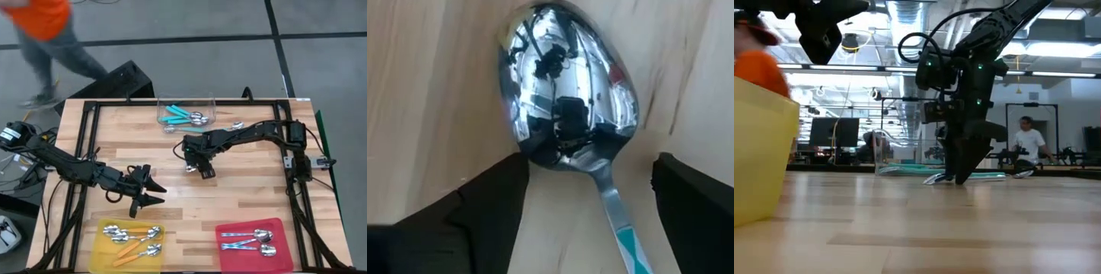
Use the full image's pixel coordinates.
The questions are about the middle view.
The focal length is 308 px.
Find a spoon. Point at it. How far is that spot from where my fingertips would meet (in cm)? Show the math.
Where the fingertips would meet: at (589, 167), depth ≈ 10.9 cm
Spoon: at (570, 85), depth ≈ 9.2 cm
Ahead = object depth − fingertip depth = 9.2 − 10.9 = -1.7 cm
Right of the fingertips ≈ -0.7 cm
Down from the fingertips ≈ -2.8 cm
Distance = √(ahead² + right² + down²) = √((-1.7)² + (-0.7)² + (-2.8)²) = 3.3 cm
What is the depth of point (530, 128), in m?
0.09
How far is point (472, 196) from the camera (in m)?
0.07
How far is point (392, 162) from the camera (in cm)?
10.4
